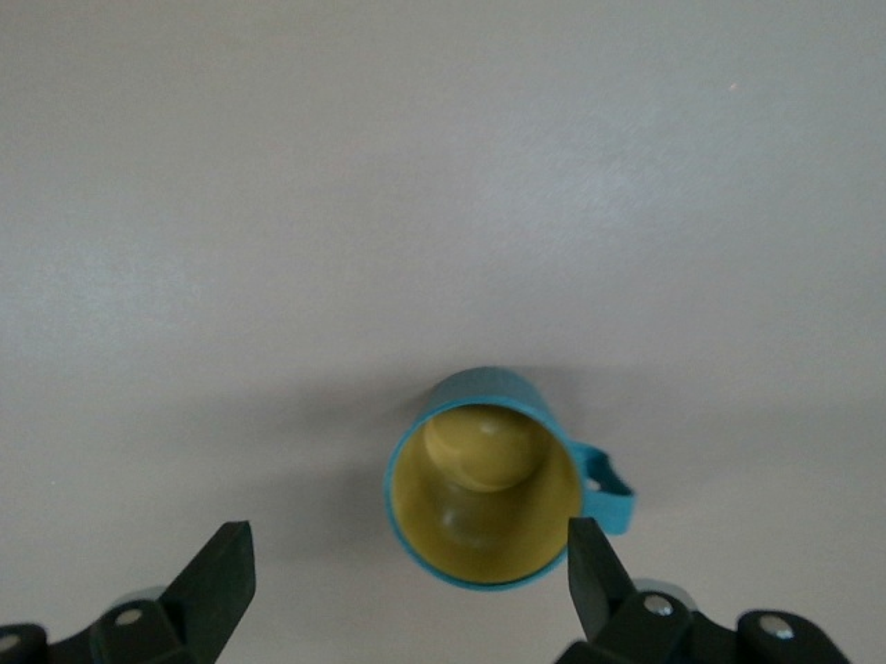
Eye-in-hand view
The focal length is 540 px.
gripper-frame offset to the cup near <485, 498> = Right: 3 cm, down: 5 cm, forward: 13 cm
